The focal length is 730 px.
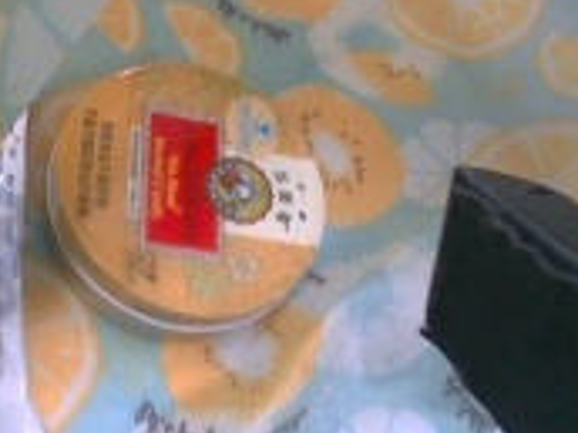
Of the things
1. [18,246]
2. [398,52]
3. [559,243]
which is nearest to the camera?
[559,243]

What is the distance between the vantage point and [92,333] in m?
0.174

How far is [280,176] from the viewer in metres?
0.191

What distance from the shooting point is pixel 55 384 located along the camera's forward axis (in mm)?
164

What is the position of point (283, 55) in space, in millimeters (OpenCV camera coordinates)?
(-3, -51, 242)

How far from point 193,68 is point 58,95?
38 millimetres

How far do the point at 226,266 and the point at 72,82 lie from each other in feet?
0.240

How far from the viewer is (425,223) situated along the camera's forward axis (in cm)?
22.7

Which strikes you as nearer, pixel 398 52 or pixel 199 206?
pixel 199 206

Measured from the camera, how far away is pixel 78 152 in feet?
0.552

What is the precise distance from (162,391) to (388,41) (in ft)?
0.476

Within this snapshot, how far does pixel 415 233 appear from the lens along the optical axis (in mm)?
218

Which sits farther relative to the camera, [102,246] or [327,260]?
[327,260]

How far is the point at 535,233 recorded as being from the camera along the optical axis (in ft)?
0.314

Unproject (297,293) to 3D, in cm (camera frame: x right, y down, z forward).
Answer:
(0.2, 2.1, 20.3)

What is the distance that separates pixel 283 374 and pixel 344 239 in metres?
0.048

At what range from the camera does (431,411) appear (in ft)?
0.672

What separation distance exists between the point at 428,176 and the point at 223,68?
0.071m

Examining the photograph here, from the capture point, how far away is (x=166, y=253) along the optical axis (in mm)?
168

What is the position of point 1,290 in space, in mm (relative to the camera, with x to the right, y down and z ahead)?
(-62, 16, 150)

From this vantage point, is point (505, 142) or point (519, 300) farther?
point (505, 142)

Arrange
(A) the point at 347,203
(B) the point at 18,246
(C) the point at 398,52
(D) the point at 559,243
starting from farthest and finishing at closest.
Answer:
1. (C) the point at 398,52
2. (A) the point at 347,203
3. (B) the point at 18,246
4. (D) the point at 559,243
